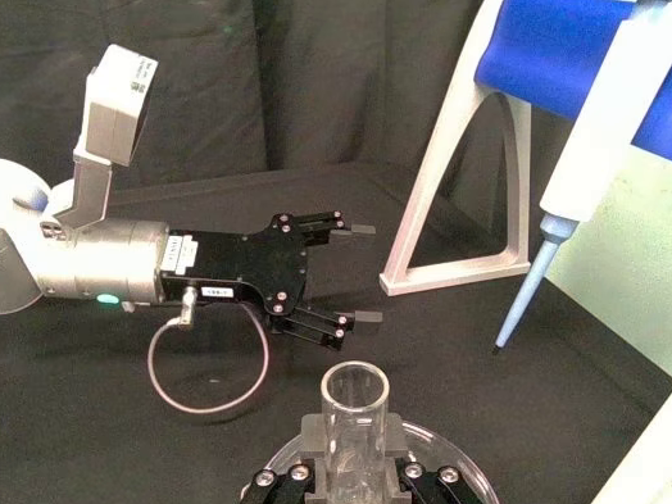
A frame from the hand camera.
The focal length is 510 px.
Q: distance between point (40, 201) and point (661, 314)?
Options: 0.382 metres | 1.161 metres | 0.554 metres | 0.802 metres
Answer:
0.802 metres
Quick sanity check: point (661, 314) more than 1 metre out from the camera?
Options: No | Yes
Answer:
No
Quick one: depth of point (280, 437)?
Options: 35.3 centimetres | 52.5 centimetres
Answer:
35.3 centimetres
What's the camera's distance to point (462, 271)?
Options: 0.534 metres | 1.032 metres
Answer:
0.534 metres
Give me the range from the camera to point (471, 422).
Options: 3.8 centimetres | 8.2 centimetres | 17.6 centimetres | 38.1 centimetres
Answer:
38.1 centimetres
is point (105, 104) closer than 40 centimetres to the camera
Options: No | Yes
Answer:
Yes
